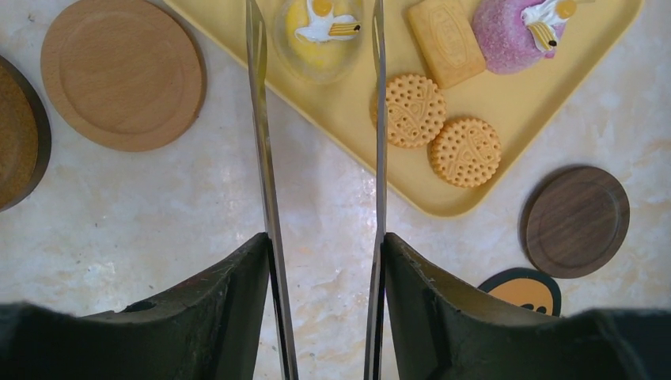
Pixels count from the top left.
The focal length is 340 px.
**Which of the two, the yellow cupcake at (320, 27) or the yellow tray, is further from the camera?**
The farther one is the yellow tray.

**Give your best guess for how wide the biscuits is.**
Best guess: 3.9 centimeters.

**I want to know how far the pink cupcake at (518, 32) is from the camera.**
It's roughly 20.3 centimeters from the lens.

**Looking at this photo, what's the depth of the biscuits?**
Estimated at 22.3 centimeters.

